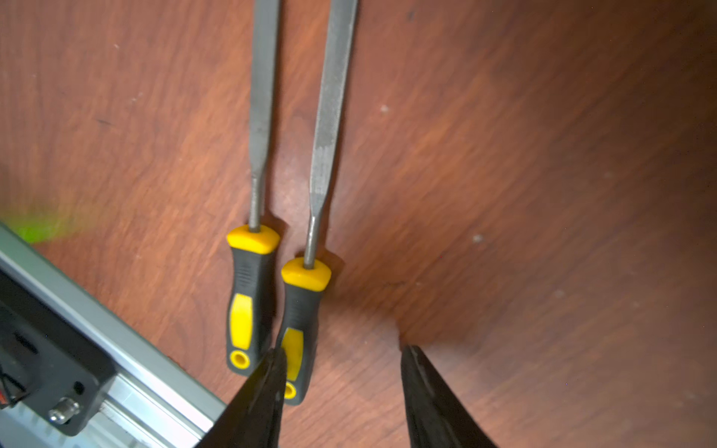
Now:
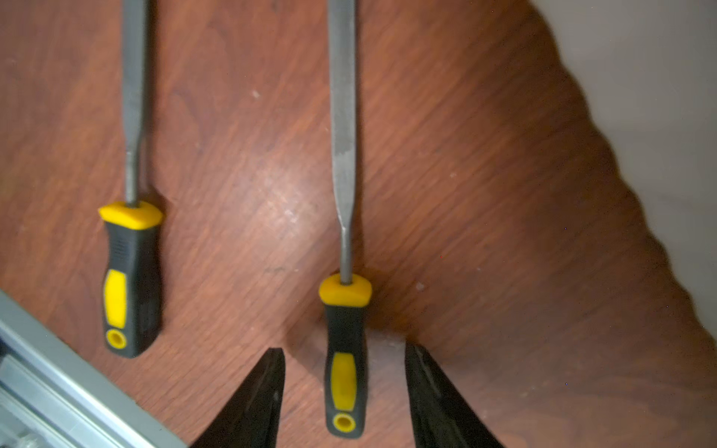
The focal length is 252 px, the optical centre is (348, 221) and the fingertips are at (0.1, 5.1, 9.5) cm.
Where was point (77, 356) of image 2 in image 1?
[185, 373]
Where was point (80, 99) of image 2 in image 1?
[199, 130]
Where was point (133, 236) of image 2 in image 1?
[258, 261]
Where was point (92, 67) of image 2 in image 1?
[212, 97]
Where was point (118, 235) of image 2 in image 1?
[244, 260]
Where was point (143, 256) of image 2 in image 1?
[264, 279]
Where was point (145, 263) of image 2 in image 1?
[266, 285]
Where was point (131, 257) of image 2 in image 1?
[255, 280]
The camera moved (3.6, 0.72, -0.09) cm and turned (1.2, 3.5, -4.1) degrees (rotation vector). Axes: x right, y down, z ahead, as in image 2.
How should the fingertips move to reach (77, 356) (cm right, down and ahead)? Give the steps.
Same point in image 1: (185, 373)
Lens distortion: small
With the camera's turn undone = (185, 373) rotated by (-1.2, -3.5, 4.1) degrees = (148, 374)
Disparity in x = 148 − 77 = 71 px
Pixels from centre = 148 − 348 = -200 px
Depth = (focal length × move right − pixels from centre × move ahead) / disparity = (252 × 3.6 − (-200) × (-0.09)) / 71 = (907.2 − 18) / 71 = 889.2 / 71 = 12.5 cm
Right of the camera ≈ -13.5 cm
Down from the camera ≈ 6.3 cm
Offset = (right, down, depth) − fingertips = (-13.5, 6.3, 12.5) − (0.1, 5.1, 9.5) = (-13.6, 1.2, 3.0) cm
Between the fingers? no
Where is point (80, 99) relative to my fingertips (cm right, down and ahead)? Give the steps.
Same point in image 1: (199, 130)
Lens distortion: small
With the camera's turn undone = (199, 130) rotated by (-1.2, -3.5, 4.1) degrees = (186, 121)
Disparity in x = 186 − 80 = 106 px
Pixels from centre = 186 − 348 = -162 px
Depth = (focal length × move right − pixels from centre × move ahead) / disparity = (252 × 3.6 − (-162) × (-0.09)) / 106 = (907.2 − 14.58) / 106 = 892.62 / 106 = 8.4 cm
Right of the camera ≈ -9.0 cm
Down from the camera ≈ -3.8 cm
Offset = (right, down, depth) − fingertips = (-9.0, -3.8, 8.4) − (0.1, 5.1, 9.5) = (-9.1, -8.9, -1.1) cm
Between the fingers? no
